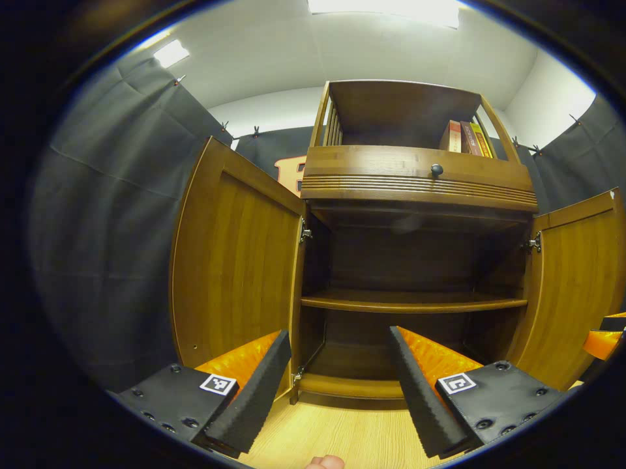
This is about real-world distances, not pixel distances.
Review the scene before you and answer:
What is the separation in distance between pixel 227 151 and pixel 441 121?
85.7 centimetres

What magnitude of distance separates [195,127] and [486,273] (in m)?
1.474

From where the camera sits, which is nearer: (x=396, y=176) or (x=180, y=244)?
(x=180, y=244)

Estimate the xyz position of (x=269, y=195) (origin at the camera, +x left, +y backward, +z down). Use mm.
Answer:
(65, -301, -65)

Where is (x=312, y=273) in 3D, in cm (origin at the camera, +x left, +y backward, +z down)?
(0.2, -52.2, 11.2)

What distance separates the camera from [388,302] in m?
0.418

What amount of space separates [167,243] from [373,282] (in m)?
0.848

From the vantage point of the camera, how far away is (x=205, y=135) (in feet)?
3.068

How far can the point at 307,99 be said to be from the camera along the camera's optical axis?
1.863 m

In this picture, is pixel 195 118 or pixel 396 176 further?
pixel 195 118

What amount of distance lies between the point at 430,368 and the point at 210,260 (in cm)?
21.7

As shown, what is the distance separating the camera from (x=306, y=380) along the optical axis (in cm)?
39.9

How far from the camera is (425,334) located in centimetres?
63.7

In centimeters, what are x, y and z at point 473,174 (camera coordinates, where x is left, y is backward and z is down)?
(-34.4, -33.8, -15.2)

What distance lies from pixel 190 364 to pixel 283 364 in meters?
0.122

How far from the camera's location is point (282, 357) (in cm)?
12.3

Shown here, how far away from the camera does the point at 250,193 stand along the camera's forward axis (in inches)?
10.26

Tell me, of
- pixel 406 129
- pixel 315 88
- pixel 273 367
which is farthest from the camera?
pixel 315 88

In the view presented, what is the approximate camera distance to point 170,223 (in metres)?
0.758

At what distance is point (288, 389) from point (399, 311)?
0.318 metres

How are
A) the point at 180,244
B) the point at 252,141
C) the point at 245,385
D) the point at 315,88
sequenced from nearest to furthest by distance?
the point at 245,385 → the point at 180,244 → the point at 252,141 → the point at 315,88

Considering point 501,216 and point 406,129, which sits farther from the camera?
point 406,129

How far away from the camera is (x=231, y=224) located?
0.234m
